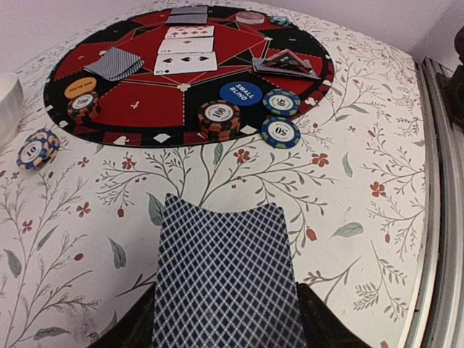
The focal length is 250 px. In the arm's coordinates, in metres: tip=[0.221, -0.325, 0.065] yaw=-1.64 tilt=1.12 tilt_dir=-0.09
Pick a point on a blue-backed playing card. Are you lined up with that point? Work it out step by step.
Blue-backed playing card: at (226, 268)
Spot straight below the gripper: (230, 295)
Offset right in the image ≈ -0.002 m
Offset up in the image ≈ 0.010 m
Image right, in the arm's axes = (cos(yaw), sin(yaw)) = (cos(-1.64), sin(-1.64)) = (-0.069, -0.998)
Image up, in the arm's axes = (-sin(yaw), cos(yaw)) = (0.998, -0.069)
Move = offset right · image right + offset up · image up = -0.002 · (-0.069, -0.998) + 0.010 · (0.998, -0.069) = (0.010, 0.001) m
Target = tip + move = (0.221, -0.325) + (0.010, 0.001) = (0.231, -0.324) m
Distance to move = √(0.010² + 0.001²) = 0.010 m
Lined up (within 0.02 m)? 0.010 < 0.02, so yes
